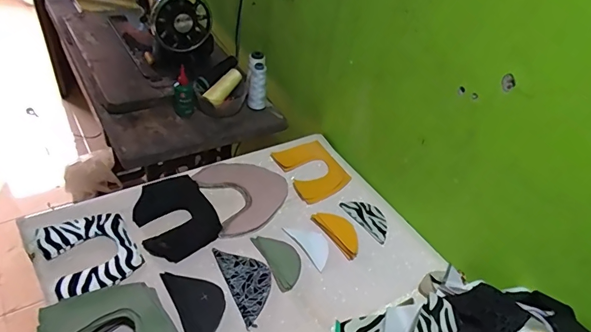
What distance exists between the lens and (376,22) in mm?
742

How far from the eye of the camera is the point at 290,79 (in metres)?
1.041

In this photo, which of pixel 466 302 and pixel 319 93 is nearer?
pixel 466 302

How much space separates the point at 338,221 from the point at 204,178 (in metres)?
0.267

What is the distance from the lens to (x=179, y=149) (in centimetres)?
91.9

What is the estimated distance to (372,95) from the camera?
800 millimetres

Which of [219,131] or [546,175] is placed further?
[219,131]

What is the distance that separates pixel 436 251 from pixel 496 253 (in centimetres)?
13.1

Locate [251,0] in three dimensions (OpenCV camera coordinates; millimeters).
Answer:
(-109, -416, 1075)

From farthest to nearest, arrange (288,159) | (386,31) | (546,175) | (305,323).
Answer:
(288,159)
(386,31)
(305,323)
(546,175)

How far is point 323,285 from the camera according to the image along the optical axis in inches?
26.75

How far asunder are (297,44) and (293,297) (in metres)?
0.590

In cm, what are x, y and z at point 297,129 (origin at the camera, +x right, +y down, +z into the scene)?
(0.4, -8.9, 103.2)

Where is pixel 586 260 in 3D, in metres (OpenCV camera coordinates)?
(0.372, 0.121, 0.527)

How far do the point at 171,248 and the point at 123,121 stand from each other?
0.374m

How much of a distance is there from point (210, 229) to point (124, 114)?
388 mm

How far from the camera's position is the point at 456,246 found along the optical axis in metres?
0.723

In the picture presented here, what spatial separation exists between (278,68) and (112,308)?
27.61 inches

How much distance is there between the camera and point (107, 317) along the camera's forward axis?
0.578 metres

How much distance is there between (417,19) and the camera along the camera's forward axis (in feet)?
2.207

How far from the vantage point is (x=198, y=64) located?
108.1 cm

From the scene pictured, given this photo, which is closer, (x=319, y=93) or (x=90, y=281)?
(x=90, y=281)

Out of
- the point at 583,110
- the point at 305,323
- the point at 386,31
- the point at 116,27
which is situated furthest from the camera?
the point at 116,27
